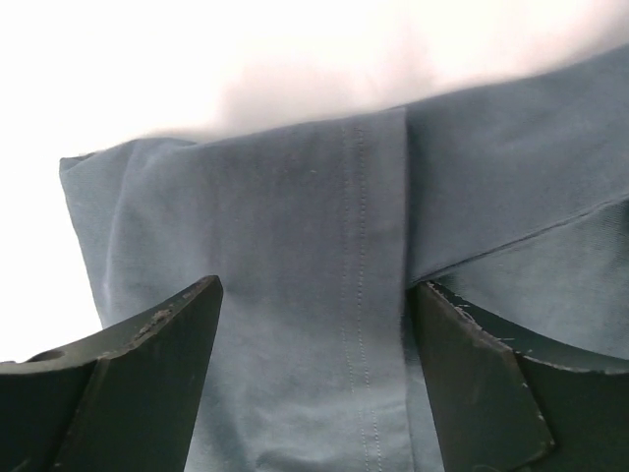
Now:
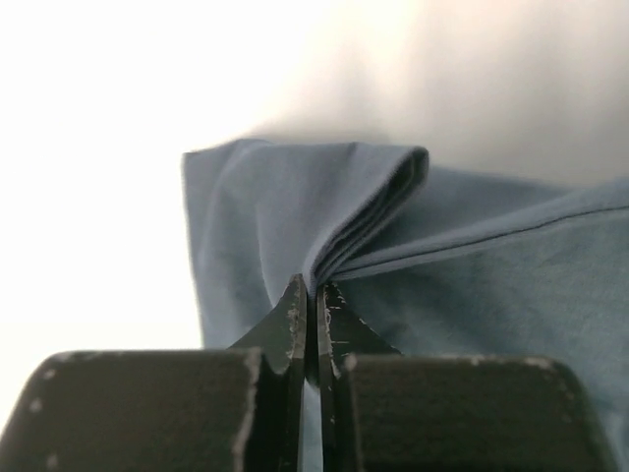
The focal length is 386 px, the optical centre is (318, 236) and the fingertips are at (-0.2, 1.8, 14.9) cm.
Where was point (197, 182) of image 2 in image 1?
[85, 195]
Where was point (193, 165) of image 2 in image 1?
[75, 175]
